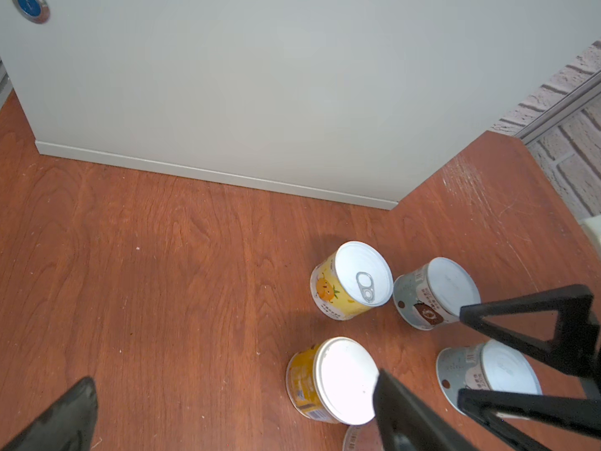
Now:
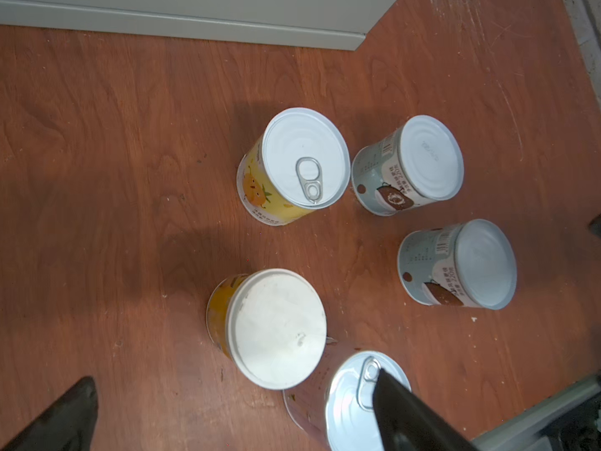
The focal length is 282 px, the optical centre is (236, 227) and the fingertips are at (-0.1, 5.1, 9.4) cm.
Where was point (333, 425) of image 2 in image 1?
out of view
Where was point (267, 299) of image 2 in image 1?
[342, 354]
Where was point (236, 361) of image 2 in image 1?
[321, 397]
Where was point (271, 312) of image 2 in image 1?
[344, 364]
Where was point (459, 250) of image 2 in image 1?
[484, 360]
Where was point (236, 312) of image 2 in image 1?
[322, 359]
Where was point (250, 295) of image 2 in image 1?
[330, 349]
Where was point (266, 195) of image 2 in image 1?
[335, 292]
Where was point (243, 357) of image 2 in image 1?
[326, 392]
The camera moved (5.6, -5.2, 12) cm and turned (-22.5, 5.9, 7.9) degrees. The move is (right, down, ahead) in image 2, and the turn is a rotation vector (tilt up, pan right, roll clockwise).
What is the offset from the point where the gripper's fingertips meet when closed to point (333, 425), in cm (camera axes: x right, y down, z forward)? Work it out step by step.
In image 1: out of view, so can't triangulate
Depth by eye ≈ 18.5 cm
Right of the camera ≈ 6.4 cm
Down from the camera ≈ 12.1 cm
Offset = (right, down, depth) - fingertips = (6.4, 12.1, 18.5) - (-0.1, 5.1, 9.4) = (6.5, 7.0, 9.1) cm
Would the fingertips close on that exact spot? no
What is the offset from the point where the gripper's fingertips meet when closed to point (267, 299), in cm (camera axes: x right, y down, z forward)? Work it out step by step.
In image 1: (342, 354)
Lens distortion: small, but non-square pixels can throw off triangulation
Depth by eye ≈ 17.1 cm
Right of the camera ≈ 1.8 cm
Down from the camera ≈ 4.1 cm
Offset = (right, down, depth) - fingertips = (1.8, 4.1, 17.1) - (-0.1, 5.1, 9.4) = (1.9, -1.0, 7.7) cm
Would the fingertips close on that exact spot? no
